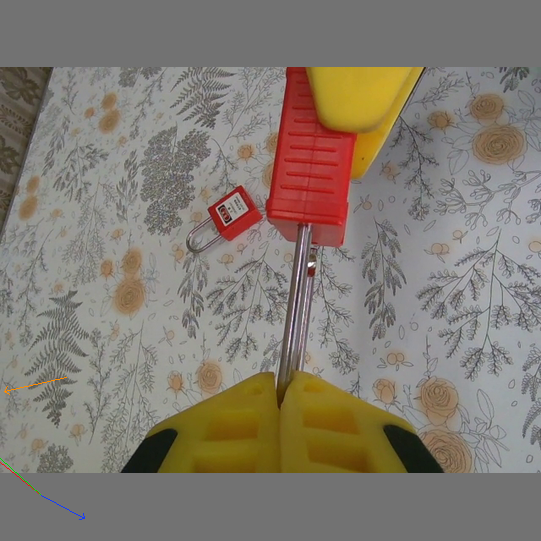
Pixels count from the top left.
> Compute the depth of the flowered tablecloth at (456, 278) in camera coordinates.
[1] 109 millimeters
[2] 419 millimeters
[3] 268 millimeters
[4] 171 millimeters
3
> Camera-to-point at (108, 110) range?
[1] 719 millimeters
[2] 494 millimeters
2
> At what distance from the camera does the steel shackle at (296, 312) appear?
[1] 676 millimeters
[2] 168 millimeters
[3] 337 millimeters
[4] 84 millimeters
4
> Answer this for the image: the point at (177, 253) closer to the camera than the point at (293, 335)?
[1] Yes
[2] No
2
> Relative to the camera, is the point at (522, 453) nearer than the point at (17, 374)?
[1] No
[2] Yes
2
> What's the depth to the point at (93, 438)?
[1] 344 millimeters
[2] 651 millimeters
1
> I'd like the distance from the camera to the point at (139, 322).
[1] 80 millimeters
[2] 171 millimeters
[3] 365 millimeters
3
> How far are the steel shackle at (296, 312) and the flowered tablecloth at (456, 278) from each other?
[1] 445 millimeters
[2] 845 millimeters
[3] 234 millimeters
3
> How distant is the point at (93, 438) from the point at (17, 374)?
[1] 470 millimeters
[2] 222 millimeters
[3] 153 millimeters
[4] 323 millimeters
3
